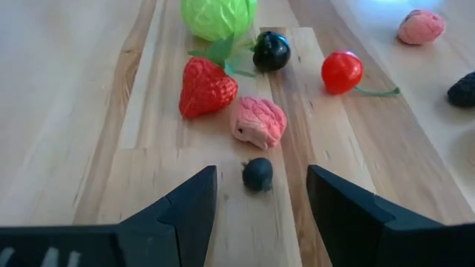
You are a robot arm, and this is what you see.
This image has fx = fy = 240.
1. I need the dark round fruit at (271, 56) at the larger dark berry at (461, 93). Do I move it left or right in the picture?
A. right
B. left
A.
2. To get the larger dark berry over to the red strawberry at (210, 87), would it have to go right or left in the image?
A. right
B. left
B.
